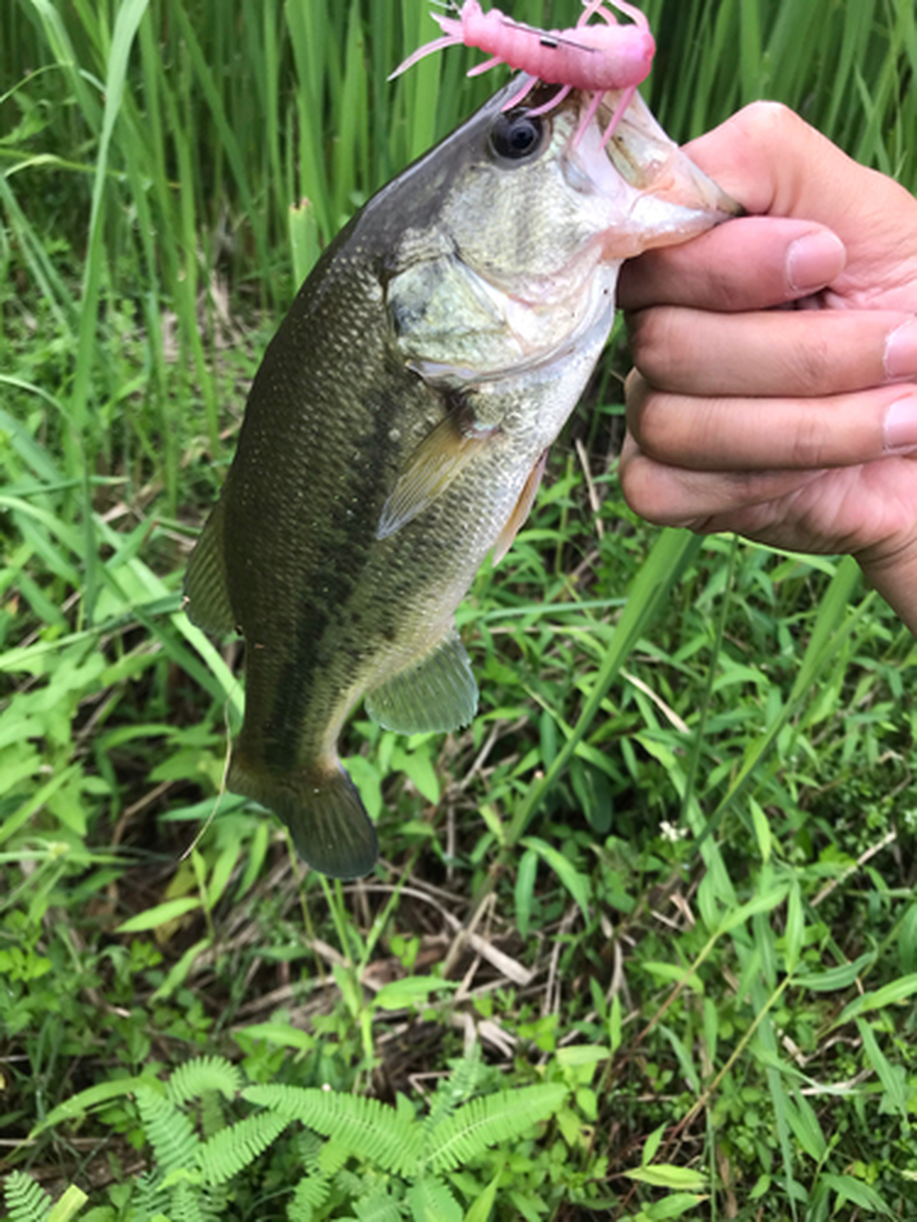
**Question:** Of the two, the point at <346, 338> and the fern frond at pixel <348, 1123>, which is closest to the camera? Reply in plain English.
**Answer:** The point at <346, 338> is closest.

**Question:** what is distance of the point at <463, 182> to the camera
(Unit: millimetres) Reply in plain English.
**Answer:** 363mm.

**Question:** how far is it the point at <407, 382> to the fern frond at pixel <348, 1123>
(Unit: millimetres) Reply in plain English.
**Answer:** 306mm

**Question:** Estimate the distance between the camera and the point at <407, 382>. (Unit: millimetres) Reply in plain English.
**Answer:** That's 382mm.

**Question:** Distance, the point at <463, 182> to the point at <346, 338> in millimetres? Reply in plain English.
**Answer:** Somewhere around 68mm.

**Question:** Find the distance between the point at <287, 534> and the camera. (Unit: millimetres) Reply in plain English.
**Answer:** 417mm.

